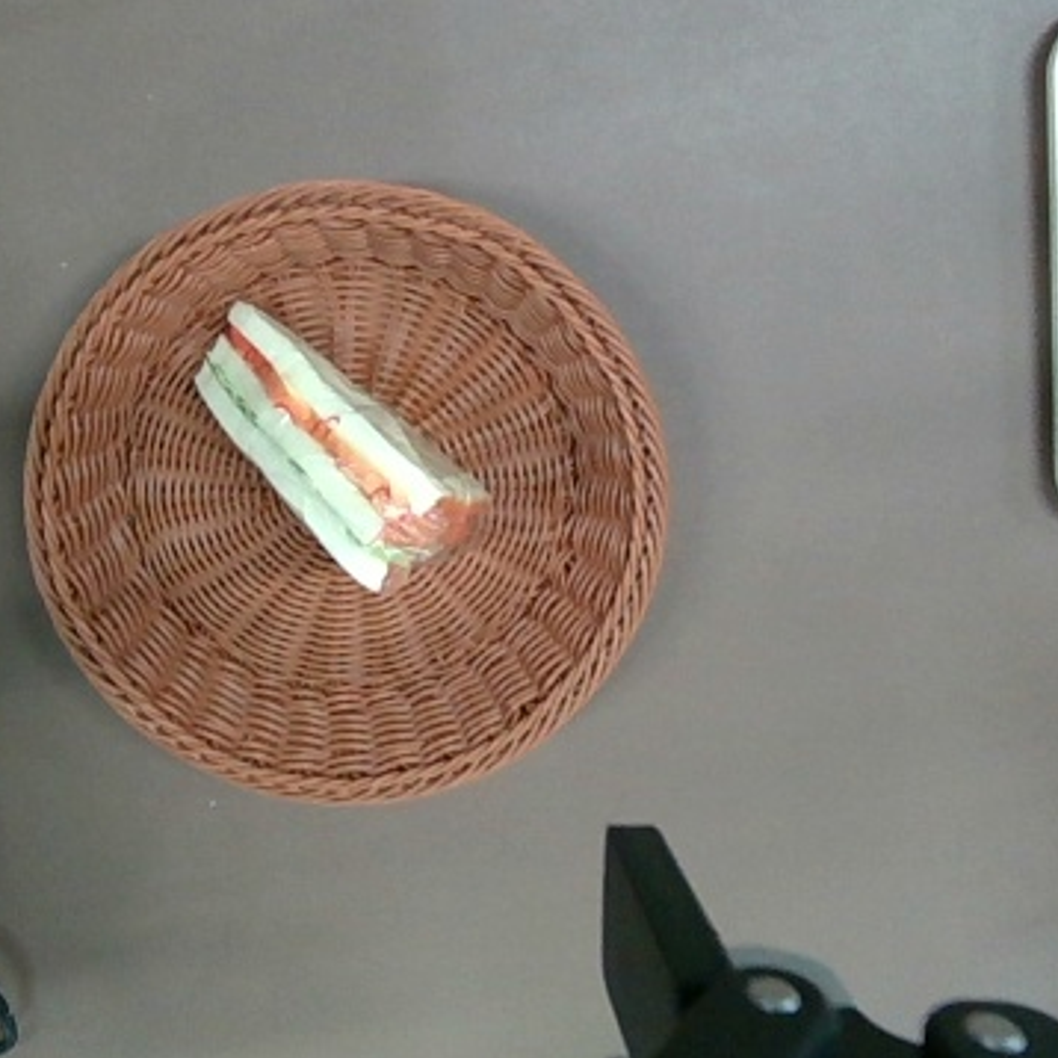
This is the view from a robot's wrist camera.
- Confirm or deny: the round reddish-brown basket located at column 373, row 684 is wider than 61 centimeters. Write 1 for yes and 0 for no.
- 0
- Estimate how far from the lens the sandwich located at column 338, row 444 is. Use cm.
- 47 centimeters
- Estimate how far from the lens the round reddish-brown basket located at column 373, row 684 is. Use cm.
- 58 centimeters
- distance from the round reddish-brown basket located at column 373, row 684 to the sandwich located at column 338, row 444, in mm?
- 166 millimeters
